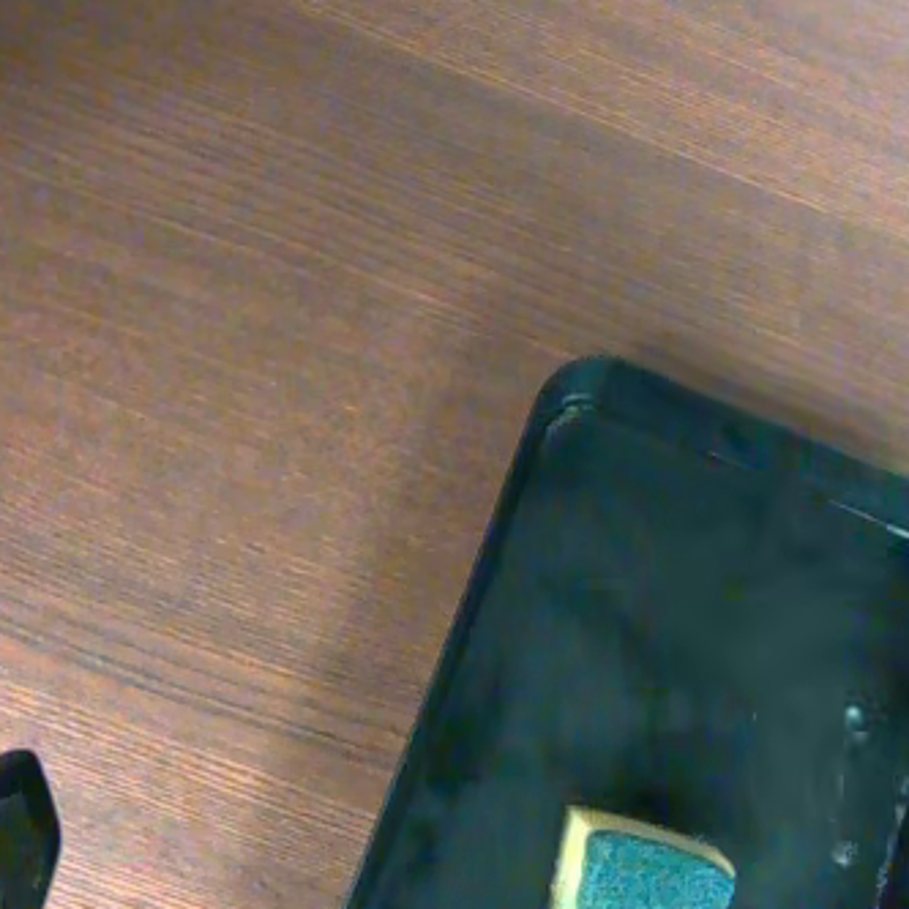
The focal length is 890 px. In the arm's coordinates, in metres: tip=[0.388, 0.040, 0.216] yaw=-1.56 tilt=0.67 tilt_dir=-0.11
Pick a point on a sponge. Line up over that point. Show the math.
Sponge: at (642, 888)
Spot straight below the gripper: (432, 711)
Gap right in the image ≈ 0.068 m
Gap up in the image ≈ -0.055 m
Image right, in the arm's axes = (cos(yaw), sin(yaw)) = (cos(-1.56), sin(-1.56)) = (0.011, -1.000)
Image up, in the arm's axes = (-sin(yaw), cos(yaw)) = (1.000, 0.011)
Move = gap right × image right + gap up × image up = 0.068 × (0.011, -1.000) + (-0.055) × (1.000, 0.011) = (-0.054, -0.069) m
New position = tip + move = (0.388, 0.040) + (-0.054, -0.069) = (0.334, -0.029) m
Distance to move = √((-0.054)² + (-0.069)²) = 0.088 m
Lined up to begin with (within 0.02 m)? 0.088 ≥ 0.02, so no
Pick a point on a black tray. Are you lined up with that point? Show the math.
Black tray: at (741, 631)
Spot straight below the gripper: (432, 711)
Gap right in the image ≈ 0.114 m
Gap up in the image ≈ 0.028 m
Image right, in the arm's axes = (cos(yaw), sin(yaw)) = (cos(-1.56), sin(-1.56)) = (0.011, -1.000)
Image up, in the arm's axes = (-sin(yaw), cos(yaw)) = (1.000, 0.011)
Move = gap right × image right + gap up × image up = 0.114 × (0.011, -1.000) + 0.028 × (1.000, 0.011) = (0.029, -0.114) m
New position = tip + move = (0.388, 0.040) + (0.029, -0.114) = (0.417, -0.074) m
Distance to move = √(0.029² + (-0.114)²) = 0.118 m
Lined up (within 0.02 m)? 0.118 ≥ 0.02, so no
